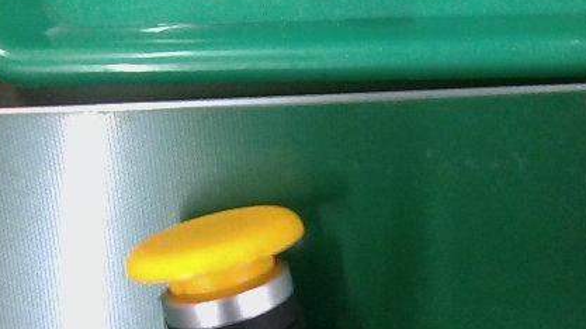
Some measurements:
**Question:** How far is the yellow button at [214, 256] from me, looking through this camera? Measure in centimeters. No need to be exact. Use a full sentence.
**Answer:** The camera is separated from the yellow button at [214, 256] by 13 centimeters.

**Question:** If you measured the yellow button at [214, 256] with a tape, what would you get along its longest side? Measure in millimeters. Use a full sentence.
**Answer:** In the real world, the longest dimension of the yellow button at [214, 256] is about 36 millimeters.

